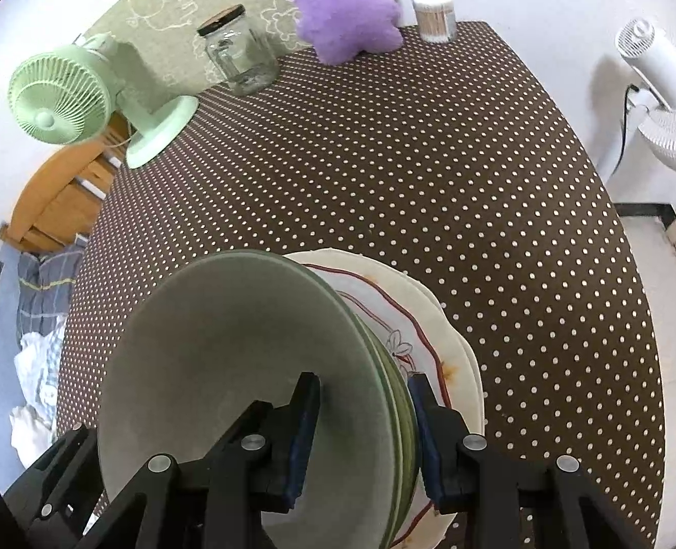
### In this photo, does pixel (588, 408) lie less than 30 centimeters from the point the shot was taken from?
Yes.

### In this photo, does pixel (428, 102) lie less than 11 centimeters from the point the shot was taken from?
No.

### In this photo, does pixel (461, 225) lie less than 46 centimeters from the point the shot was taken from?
Yes.

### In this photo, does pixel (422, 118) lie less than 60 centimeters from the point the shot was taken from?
Yes.

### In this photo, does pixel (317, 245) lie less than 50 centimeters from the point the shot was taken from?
Yes.

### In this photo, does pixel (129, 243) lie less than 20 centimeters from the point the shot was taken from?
No.

